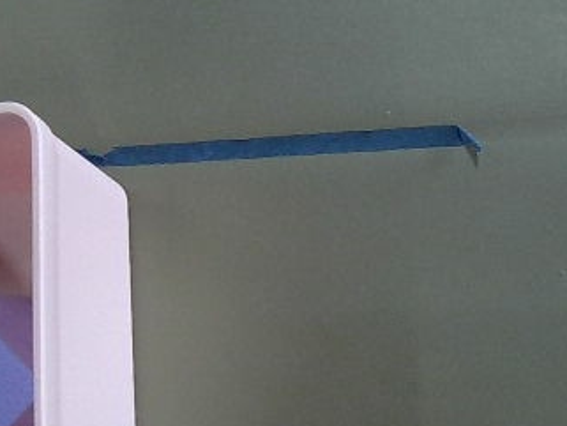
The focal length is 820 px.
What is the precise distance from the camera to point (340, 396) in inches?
14.48

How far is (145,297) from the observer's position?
394mm

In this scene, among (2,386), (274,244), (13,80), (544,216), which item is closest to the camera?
(2,386)

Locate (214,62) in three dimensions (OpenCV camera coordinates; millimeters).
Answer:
(-34, -74, 406)

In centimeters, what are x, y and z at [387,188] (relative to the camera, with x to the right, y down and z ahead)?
(4.8, -1.1, 37.8)

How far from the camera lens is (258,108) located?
1.304ft

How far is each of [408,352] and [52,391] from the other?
0.513ft

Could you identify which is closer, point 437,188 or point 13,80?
point 437,188

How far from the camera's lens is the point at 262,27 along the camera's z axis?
404 millimetres

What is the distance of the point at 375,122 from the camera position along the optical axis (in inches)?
15.12

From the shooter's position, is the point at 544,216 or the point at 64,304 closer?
the point at 64,304

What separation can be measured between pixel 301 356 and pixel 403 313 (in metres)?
0.05

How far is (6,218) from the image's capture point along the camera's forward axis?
414mm

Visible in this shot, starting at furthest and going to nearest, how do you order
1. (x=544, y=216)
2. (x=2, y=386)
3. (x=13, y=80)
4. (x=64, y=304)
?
(x=13, y=80), (x=544, y=216), (x=2, y=386), (x=64, y=304)

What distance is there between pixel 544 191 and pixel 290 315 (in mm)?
128

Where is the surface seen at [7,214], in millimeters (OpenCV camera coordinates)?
(-138, 1, 414)

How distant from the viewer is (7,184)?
1.305 feet

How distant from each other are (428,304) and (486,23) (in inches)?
5.23

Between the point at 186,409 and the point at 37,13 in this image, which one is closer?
the point at 186,409

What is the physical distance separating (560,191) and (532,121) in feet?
0.11

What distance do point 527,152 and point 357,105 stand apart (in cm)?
8.1

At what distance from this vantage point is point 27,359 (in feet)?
1.12

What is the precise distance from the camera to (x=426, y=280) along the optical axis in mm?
368
